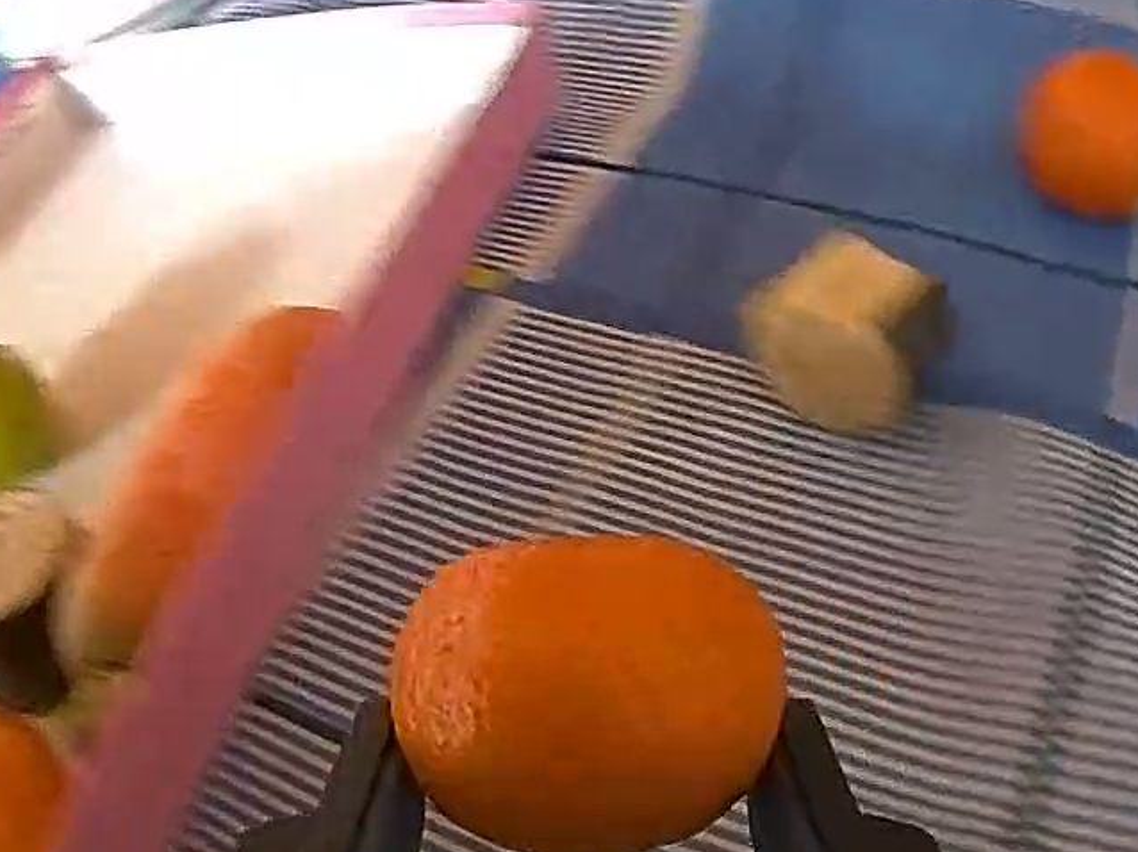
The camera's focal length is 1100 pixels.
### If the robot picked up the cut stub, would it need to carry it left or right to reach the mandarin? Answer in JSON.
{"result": "left"}

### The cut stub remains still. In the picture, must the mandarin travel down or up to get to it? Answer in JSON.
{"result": "up"}

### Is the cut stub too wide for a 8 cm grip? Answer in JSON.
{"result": false}

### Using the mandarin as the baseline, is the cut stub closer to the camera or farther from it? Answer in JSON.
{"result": "farther"}

